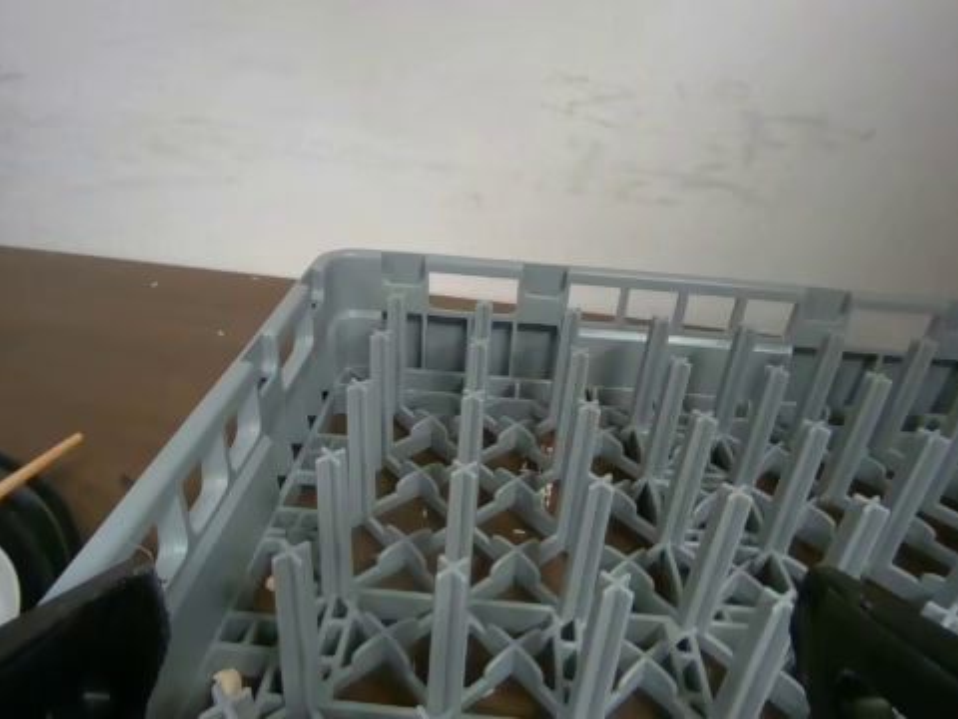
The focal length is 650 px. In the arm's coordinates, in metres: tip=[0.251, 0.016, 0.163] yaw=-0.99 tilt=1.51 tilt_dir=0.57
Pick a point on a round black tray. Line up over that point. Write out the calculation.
Round black tray: pixel (26, 522)
Spot straight below the gripper: below the image
Offset right in the image ≈ -0.215 m
Offset up in the image ≈ 0.178 m
Image right, in the arm's axes = (cos(yaw), sin(yaw)) = (cos(-0.99), sin(-0.99)) = (0.549, -0.836)
Image up, in the arm's axes = (-sin(yaw), cos(yaw)) = (0.836, 0.549)
Move = offset right × image right + offset up × image up = -0.215 × (0.549, -0.836) + 0.178 × (0.836, 0.549) = (0.031, 0.277) m
Target = tip + move = (0.251, 0.016) + (0.031, 0.277) = (0.282, 0.293) m
Length of the move = √(0.031² + 0.277²) = 0.279 m
Lined up before moving (within 0.02 m)? 0.279 ≥ 0.02, so no
